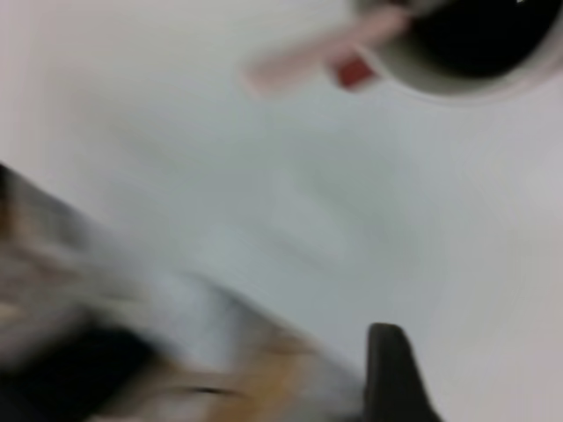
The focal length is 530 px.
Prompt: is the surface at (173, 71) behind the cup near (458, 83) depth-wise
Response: yes

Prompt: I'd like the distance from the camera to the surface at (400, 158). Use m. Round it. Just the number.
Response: 0.34

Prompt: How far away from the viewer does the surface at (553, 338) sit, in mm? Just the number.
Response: 324

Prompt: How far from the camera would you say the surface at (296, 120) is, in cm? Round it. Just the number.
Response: 37

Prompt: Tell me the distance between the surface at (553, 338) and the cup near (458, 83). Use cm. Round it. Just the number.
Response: 20

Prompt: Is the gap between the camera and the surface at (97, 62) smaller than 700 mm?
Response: yes

